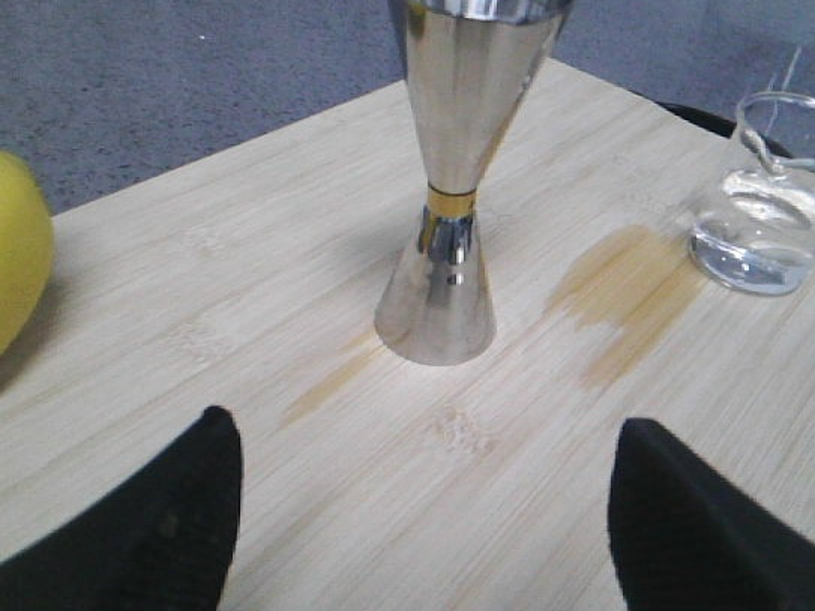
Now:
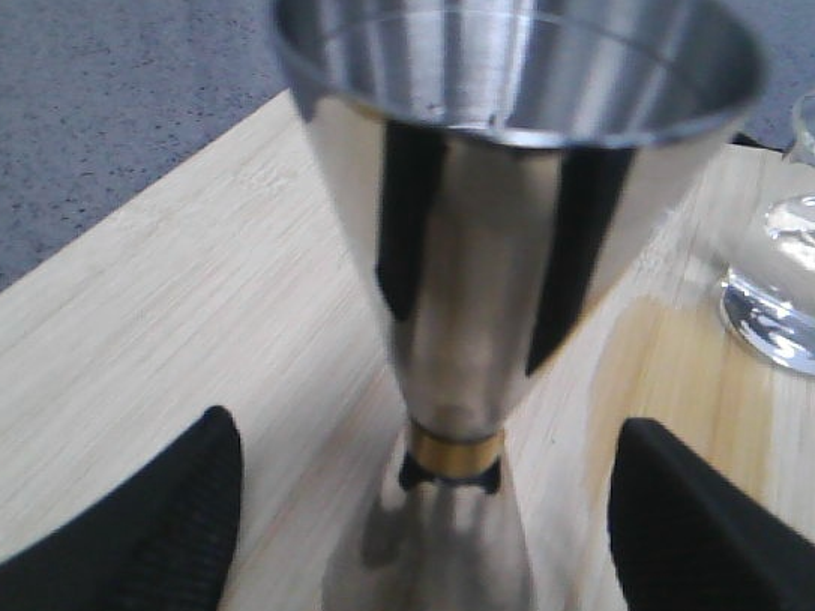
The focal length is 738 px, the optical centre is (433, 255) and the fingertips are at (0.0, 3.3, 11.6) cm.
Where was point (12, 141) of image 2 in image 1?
[258, 73]
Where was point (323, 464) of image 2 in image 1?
[394, 258]
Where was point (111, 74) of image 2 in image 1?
[328, 43]
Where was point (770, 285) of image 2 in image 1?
[723, 226]
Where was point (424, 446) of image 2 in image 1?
[433, 198]
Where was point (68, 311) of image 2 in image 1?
[275, 159]
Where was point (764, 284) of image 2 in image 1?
[719, 225]
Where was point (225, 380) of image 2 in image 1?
[353, 209]
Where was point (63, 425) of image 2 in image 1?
[263, 208]
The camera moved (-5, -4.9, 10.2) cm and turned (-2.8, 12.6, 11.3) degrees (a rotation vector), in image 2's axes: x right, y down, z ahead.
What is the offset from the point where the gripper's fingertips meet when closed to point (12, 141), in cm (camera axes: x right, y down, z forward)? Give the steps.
Match in image 1: (258, 73)
Lens distortion: small
Without the rotation = (258, 73) rotated by (2.8, -12.6, -11.3) degrees = (31, 75)
Disparity in y = 75 - 141 = -66 px
Pixels from centre = 75 - 255 = -180 px
Depth = (focal length · move down - pixels from centre · move ahead) / disparity = (738 · (-4.9) - (-180) · 10.2) / (-66) = (-3616.2 - (-1836)) / (-66) = -1780.2 / (-66) = 27.0 cm
Right of the camera ≈ -15.2 cm
Down from the camera ≈ -4.1 cm
Offset = (right, down, depth) - fingertips = (-15.2, -4.1, 27.0) - (0.0, 3.3, 11.6) = (-15.2, -7.4, 15.4) cm
Between the fingers? no
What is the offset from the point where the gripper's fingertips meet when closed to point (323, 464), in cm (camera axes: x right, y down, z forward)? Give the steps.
Match in image 1: (394, 258)
Lens distortion: small
Without the rotation = (394, 258) rotated by (2.8, -12.6, -11.3) degrees = (225, 246)
Disparity in y = 246 - 464 = -218 px
Pixels from centre = 246 - 255 = -9 px
Depth = (focal length · move down - pixels from centre · move ahead) / disparity = (738 · (-4.9) - (-9) · 10.2) / (-218) = (-3616.2 - (-91.8)) / (-218) = -3524.4 / (-218) = 16.2 cm
Right of the camera = (x - centre x) · depth / focal length = (323 - 433) · 16.2 / 738 = -2.4 cm
Down from the camera = (y - centre y) · depth / focal length = (464 - 255) · 16.2 / 738 = 4.6 cm
Offset = (right, down, depth) - fingertips = (-2.4, 4.6, 16.2) - (0.0, 3.3, 11.6) = (-2.4, 1.3, 4.6) cm
Between the fingers? no
